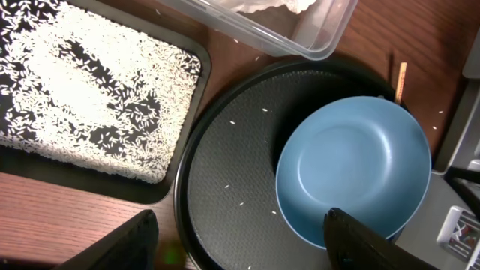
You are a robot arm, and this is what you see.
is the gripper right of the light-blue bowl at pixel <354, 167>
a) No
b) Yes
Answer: a)
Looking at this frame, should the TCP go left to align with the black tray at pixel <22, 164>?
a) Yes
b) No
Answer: a)
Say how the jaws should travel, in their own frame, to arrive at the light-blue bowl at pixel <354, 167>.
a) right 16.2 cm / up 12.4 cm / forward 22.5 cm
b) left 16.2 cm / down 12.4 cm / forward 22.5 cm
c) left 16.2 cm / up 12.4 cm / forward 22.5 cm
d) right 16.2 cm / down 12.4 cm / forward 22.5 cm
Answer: d)
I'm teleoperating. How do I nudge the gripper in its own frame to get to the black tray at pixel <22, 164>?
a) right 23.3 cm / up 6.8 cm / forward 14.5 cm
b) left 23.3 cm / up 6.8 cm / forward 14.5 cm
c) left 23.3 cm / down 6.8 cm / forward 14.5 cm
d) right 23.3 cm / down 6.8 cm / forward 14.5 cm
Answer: c)
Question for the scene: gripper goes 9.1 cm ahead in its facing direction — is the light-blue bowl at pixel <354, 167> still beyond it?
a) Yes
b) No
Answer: a)
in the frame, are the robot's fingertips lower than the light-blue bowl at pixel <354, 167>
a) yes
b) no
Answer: a)
